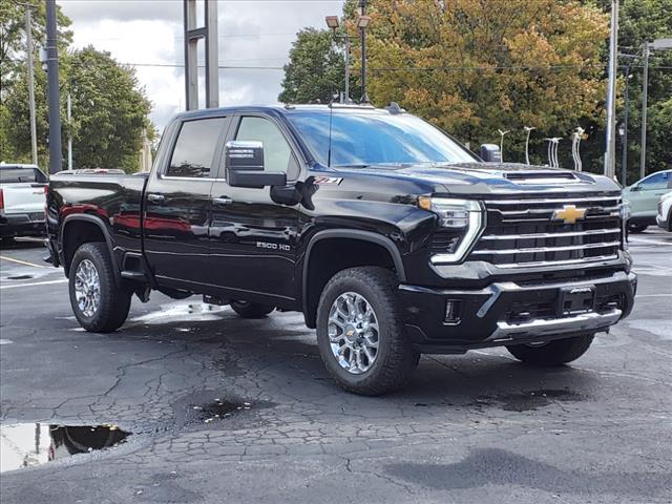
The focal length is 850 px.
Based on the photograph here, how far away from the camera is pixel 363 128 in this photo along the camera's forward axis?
22.3 feet

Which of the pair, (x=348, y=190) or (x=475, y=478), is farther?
(x=348, y=190)

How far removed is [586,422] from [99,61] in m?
64.6

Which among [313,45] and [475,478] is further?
[313,45]

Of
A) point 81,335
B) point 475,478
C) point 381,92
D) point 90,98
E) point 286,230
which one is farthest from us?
point 90,98

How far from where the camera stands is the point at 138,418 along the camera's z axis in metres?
5.55

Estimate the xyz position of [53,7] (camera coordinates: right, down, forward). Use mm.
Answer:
(-6655, -5741, 19953)

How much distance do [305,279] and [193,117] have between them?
2323mm

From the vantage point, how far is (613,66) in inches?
1252

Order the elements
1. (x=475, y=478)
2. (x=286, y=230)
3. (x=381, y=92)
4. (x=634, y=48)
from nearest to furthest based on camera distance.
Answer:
(x=475, y=478), (x=286, y=230), (x=381, y=92), (x=634, y=48)

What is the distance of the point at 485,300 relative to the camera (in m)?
5.14

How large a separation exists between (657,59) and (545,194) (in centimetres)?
4710

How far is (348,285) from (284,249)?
760mm

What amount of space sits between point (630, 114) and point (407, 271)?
1863 inches

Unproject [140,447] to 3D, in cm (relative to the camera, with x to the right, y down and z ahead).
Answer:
(-113, 113, 491)

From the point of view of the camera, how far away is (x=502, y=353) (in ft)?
23.6

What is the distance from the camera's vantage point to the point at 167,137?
7844 millimetres

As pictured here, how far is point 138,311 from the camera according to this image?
32.8 feet

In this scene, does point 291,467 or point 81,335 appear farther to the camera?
point 81,335

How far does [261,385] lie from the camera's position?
20.5 feet

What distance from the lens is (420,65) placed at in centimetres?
3516

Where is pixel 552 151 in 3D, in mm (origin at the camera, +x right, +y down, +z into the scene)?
(5007, -2316, 19594)

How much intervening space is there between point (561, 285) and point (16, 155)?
5486 centimetres
